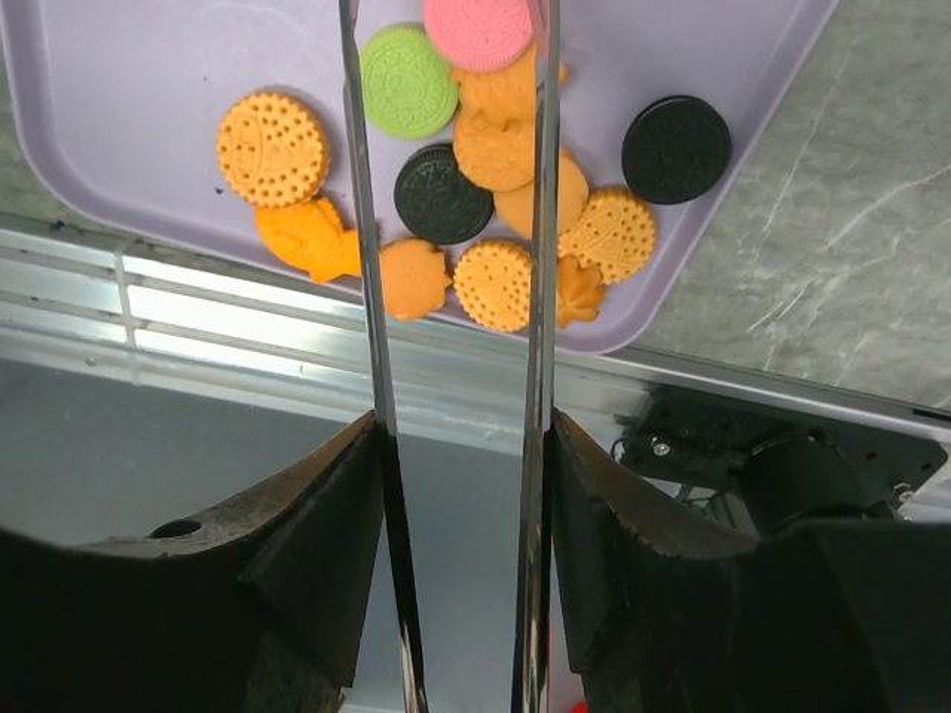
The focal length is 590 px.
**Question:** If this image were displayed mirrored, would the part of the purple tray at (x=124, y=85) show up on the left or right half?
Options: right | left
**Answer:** right

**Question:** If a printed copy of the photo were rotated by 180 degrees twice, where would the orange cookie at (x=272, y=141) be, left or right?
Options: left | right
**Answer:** left

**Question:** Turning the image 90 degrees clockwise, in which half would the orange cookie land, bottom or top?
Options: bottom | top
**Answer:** top

